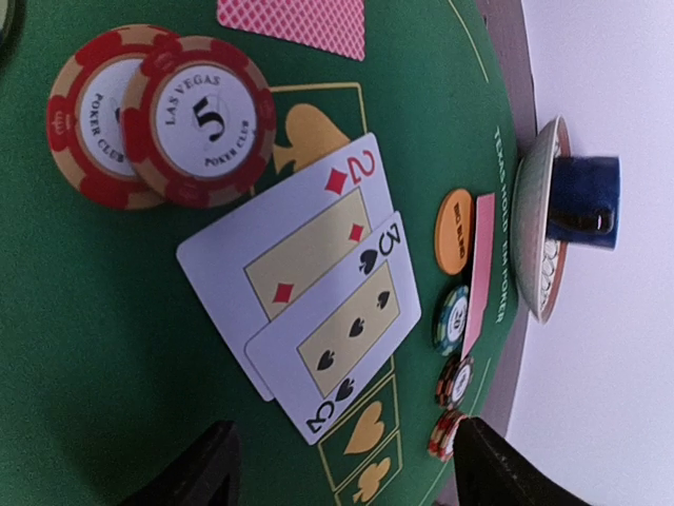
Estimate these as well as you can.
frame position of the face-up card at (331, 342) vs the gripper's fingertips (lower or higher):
Higher.
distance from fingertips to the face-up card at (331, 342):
5 cm.
